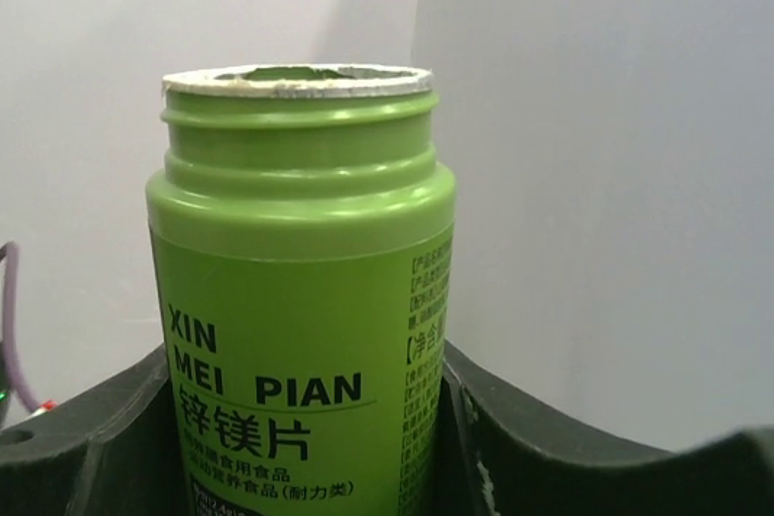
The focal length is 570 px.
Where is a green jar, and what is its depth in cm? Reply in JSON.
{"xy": [300, 202], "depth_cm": 7.2}
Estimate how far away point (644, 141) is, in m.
0.50
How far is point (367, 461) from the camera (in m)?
0.09
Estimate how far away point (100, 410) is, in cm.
8.7
